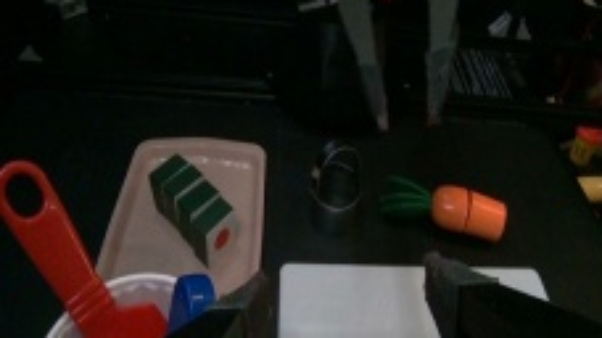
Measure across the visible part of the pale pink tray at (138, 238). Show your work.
Physical size ≈ 14.8 cm
Edges: (117, 202), (263, 223)
Size in pixels = √((263 - 117)² + (223 - 202)²) = 148 px
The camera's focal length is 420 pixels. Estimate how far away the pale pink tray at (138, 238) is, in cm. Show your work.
Distance = focal length · physical size / size in pixels = 420 · 14.8 / 148 = 42.0 cm
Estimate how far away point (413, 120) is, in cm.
56.9
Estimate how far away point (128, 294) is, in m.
0.25
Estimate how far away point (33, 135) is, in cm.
47.0
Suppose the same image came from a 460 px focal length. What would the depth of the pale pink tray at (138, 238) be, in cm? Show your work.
Distance = focal length · physical size / size in pixels = 460 · 14.8 / 148 = 46.0 cm
